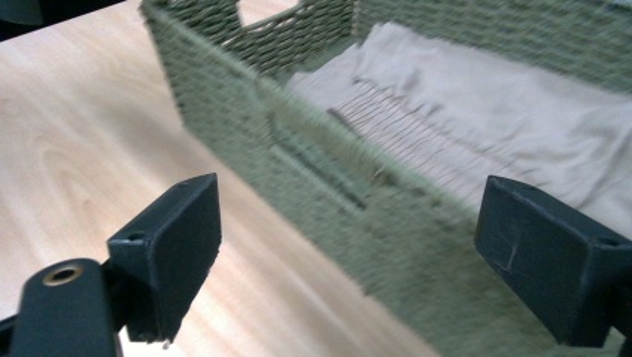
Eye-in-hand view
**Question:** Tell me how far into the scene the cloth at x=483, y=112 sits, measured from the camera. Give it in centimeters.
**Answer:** About 29.1 centimeters

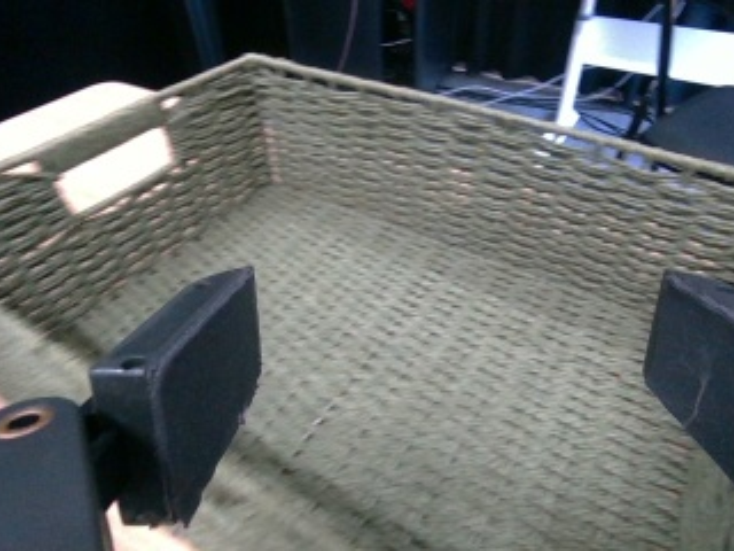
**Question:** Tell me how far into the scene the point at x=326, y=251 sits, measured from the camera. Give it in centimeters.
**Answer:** About 39.3 centimeters

